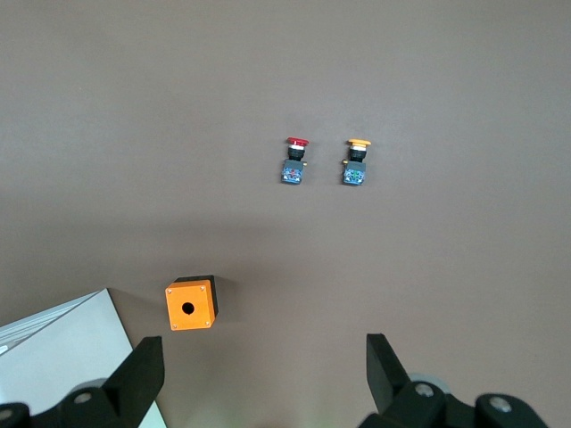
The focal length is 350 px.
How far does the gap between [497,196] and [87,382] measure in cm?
75.7

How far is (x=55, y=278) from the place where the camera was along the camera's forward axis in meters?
0.660

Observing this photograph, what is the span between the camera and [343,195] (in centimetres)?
63.2

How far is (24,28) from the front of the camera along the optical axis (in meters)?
0.601

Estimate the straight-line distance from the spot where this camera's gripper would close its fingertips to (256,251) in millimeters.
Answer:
487

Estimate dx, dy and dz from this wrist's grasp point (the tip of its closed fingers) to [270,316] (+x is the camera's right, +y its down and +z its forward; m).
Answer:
(-0.022, 0.134, 0.501)

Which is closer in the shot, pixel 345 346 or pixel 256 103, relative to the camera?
pixel 256 103

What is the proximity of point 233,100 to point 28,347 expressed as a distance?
480mm

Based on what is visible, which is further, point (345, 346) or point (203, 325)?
point (345, 346)

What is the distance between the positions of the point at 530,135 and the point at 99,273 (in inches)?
32.90

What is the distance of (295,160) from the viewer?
0.600 m

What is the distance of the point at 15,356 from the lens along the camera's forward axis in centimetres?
43.1

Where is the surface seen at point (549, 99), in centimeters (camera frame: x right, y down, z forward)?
(46.0, -20.4, 60.2)

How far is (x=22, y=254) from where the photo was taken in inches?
25.77

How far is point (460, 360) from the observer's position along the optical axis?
2.201 ft

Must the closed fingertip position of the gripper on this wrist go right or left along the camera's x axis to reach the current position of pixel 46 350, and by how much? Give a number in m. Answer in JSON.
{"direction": "left", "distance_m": 0.325}

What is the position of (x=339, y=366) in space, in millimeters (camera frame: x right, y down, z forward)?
(102, 297, 677)

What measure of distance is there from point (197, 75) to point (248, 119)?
11.9cm

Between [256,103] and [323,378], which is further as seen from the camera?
[323,378]

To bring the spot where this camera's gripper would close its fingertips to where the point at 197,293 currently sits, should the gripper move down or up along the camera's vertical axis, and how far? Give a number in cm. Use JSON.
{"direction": "down", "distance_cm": 7.6}

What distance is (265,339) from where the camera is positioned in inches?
26.45

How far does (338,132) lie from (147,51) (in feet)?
1.202

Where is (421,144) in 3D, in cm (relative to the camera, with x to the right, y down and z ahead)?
(24.0, -12.7, 61.7)

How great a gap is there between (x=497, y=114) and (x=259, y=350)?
621mm

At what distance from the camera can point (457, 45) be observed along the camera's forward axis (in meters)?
0.592
